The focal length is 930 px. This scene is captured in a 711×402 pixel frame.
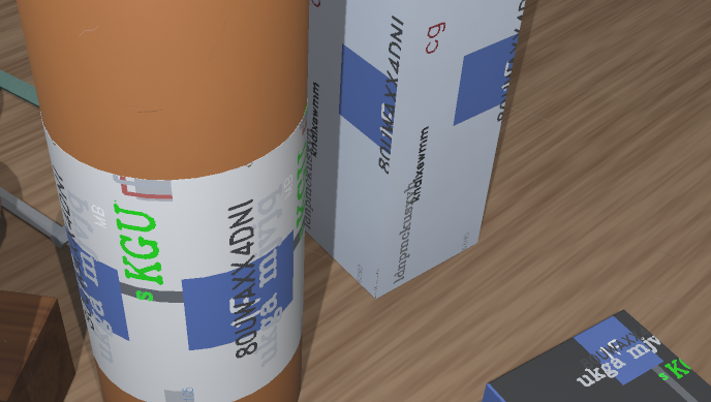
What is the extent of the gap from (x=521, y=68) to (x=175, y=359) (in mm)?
361

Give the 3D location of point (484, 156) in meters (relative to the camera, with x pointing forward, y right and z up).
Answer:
(0.442, 0.061, 0.021)

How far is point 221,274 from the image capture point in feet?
1.013

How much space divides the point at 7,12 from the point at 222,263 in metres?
0.412

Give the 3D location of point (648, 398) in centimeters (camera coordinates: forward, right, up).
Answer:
(38.3, 12.0, -8.1)

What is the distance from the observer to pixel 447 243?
1.534ft

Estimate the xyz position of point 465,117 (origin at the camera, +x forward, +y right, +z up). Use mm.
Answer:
(414, 49, 37)

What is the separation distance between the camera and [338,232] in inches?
18.02

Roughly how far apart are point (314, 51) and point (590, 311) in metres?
0.185

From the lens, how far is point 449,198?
1.456 ft

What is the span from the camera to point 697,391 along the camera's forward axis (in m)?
0.387

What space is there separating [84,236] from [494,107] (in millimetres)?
201

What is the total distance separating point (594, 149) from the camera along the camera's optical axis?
0.554 meters

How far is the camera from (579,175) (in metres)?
0.535

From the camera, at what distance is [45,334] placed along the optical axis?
0.369 metres

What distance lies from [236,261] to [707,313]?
0.263 m

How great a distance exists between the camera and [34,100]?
21.64 inches
